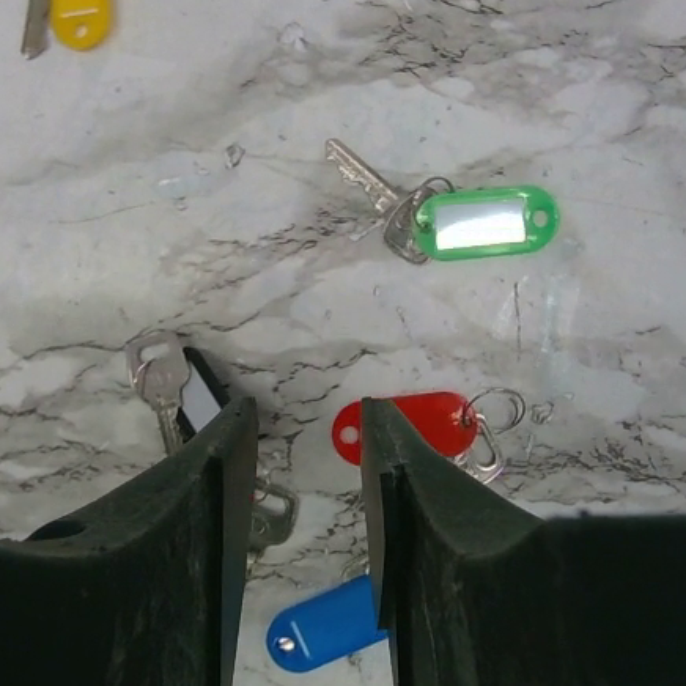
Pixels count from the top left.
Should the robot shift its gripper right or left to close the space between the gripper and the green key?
right
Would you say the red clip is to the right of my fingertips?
yes
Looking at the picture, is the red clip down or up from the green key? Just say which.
down
